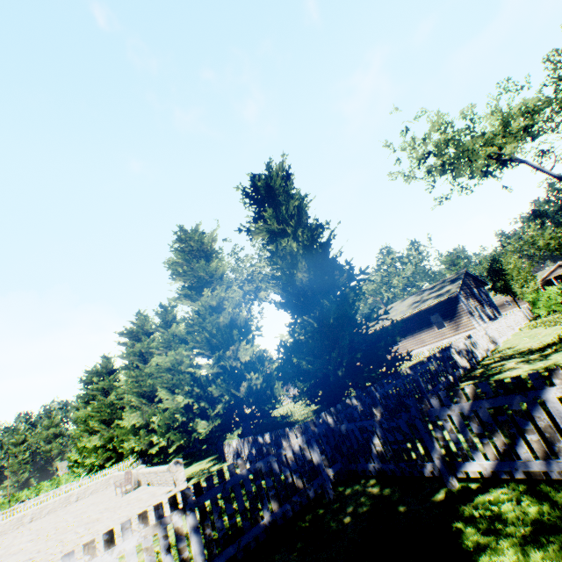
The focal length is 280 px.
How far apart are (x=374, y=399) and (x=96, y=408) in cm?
3111

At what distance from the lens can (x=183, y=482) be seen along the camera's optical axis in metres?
12.2

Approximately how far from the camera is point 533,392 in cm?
355

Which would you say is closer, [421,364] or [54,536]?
[421,364]

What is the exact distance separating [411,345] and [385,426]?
25989 mm

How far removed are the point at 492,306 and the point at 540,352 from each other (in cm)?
2335

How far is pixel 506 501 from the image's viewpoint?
11.9ft

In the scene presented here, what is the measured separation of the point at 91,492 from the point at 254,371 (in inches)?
718

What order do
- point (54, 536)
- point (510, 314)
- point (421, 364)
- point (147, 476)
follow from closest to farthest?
point (421, 364)
point (54, 536)
point (147, 476)
point (510, 314)

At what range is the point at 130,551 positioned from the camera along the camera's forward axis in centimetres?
364

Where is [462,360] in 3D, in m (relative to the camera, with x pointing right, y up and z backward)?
(8.01, -3.51, -12.41)

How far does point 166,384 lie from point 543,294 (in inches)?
1143

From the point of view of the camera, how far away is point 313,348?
1044 cm

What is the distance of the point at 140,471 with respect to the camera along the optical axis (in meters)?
16.4

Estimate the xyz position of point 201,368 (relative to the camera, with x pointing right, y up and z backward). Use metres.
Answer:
(-4.14, -4.55, -14.63)

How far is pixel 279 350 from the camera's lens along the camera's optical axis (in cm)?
1023

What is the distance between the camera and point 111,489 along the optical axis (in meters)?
19.9

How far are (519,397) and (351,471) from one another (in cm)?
398

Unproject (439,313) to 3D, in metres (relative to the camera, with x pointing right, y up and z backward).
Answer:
(14.91, -3.10, -26.44)

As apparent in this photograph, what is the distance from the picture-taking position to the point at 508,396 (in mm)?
3760

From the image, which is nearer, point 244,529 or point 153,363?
point 244,529

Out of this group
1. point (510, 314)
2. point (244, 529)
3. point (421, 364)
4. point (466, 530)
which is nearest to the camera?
point (466, 530)

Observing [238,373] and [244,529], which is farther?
[238,373]
